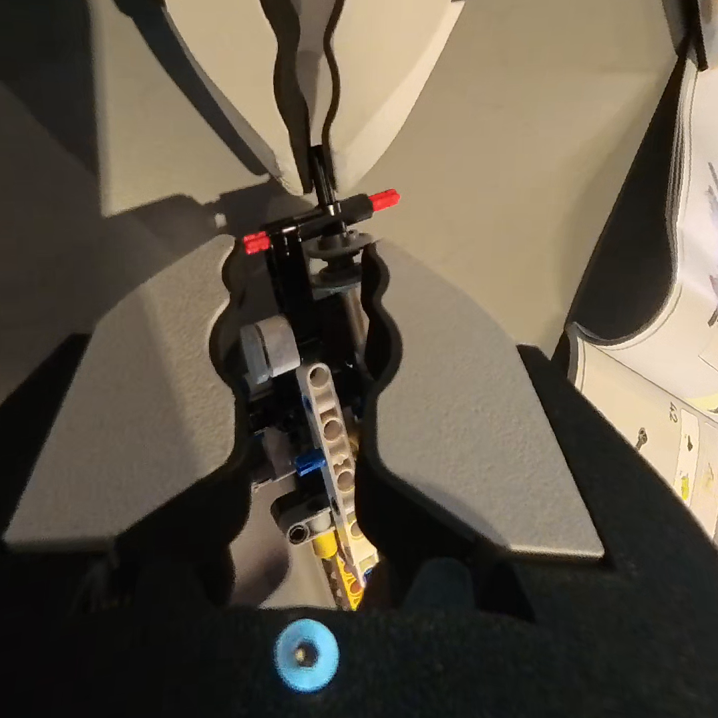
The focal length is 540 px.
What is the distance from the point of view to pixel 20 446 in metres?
0.071

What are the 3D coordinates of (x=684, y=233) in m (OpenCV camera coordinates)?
(0.131, -0.054, 0.230)

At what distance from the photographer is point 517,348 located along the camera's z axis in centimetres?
9.8

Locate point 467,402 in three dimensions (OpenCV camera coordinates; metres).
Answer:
(0.016, 0.006, 0.086)

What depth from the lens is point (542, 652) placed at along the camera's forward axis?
0.057 meters

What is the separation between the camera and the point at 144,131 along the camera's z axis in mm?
145

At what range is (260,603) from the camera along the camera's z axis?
20.2 cm

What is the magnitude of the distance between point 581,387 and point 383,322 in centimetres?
16.5

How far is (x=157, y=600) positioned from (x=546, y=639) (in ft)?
0.128

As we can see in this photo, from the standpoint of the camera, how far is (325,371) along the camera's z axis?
5.83 inches

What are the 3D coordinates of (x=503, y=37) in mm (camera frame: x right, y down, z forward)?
(55, -127, 200)

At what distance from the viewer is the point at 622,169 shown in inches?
9.79

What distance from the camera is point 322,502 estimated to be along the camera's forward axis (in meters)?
0.169

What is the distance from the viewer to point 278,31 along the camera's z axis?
105 millimetres
